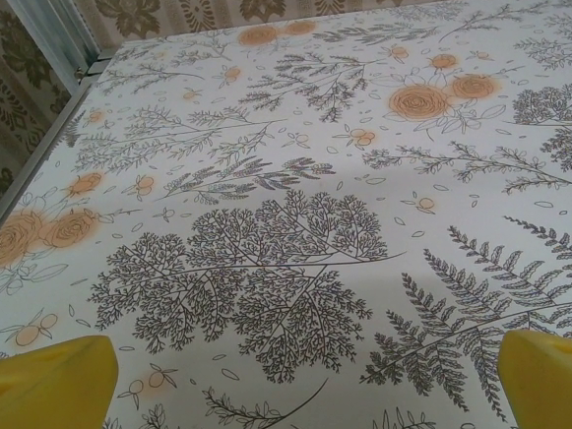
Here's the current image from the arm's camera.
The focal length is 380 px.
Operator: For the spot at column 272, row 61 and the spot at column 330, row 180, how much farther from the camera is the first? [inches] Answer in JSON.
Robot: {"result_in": 4.0}
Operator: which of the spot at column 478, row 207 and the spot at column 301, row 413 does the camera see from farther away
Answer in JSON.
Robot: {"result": "spot at column 478, row 207"}
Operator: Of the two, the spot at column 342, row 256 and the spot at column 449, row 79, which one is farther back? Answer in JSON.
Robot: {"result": "spot at column 449, row 79"}
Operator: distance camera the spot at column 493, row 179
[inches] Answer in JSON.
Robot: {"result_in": 8.3}
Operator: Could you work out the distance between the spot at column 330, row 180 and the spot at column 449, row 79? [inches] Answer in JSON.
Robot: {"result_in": 5.1}
